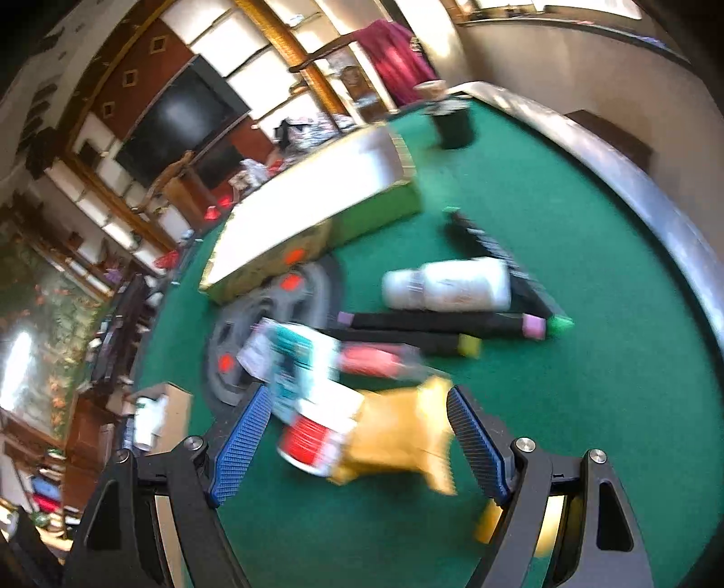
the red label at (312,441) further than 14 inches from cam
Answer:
No
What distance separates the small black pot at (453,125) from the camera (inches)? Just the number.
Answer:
10.5
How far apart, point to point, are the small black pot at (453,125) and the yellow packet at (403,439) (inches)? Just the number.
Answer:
13.3
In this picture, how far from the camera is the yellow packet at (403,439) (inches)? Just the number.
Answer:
5.4
